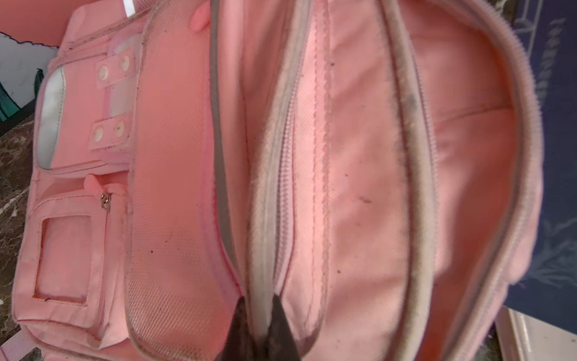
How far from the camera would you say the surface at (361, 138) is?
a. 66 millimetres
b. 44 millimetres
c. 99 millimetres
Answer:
c
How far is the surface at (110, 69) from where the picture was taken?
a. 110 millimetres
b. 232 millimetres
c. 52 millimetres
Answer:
b
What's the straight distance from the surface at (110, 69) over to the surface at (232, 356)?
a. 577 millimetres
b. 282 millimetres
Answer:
b
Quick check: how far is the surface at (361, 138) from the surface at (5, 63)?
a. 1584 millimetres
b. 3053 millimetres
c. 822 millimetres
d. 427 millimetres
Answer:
d
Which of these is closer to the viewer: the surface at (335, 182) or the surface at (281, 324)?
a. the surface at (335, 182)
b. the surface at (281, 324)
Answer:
b
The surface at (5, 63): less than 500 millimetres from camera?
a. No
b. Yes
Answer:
b
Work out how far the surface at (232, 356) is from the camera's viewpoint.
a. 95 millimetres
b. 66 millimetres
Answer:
b
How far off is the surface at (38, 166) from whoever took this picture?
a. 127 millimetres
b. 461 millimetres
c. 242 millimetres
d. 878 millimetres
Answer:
c
